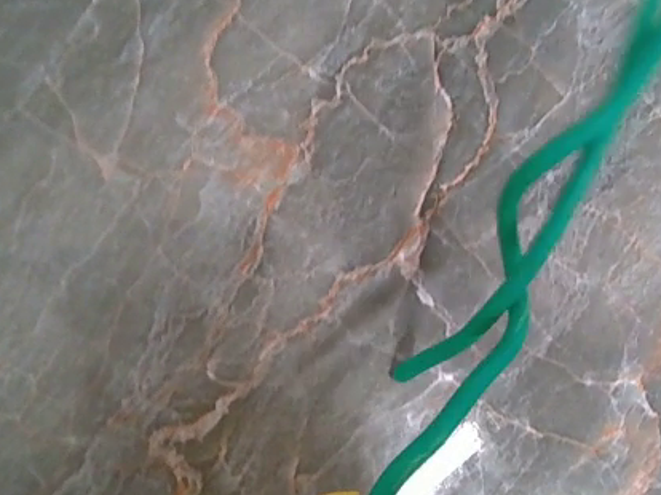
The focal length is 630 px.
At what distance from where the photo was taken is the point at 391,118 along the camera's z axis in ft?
0.346

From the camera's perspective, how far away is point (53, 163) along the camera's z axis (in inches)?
3.66

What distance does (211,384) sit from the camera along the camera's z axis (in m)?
0.096

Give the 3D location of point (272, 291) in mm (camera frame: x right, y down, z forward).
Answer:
(-9, 7, 99)

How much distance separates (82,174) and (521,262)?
7.2 centimetres

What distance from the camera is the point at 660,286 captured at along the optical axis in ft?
0.380

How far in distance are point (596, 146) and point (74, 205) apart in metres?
0.089

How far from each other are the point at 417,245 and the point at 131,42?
0.176 ft

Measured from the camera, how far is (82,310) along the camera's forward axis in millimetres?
92

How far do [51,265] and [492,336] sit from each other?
7.1 cm

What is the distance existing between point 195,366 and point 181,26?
0.051 metres

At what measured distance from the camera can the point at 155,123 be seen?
0.317 feet

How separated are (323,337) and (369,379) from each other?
10mm

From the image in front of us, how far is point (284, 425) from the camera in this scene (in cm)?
9.8

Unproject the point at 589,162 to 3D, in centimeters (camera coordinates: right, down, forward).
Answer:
(4.7, -1.6, 11.4)

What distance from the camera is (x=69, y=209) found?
93 mm

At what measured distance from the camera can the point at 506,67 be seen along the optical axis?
0.365ft

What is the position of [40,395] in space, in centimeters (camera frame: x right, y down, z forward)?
(-4.1, 2.1, 9.0)
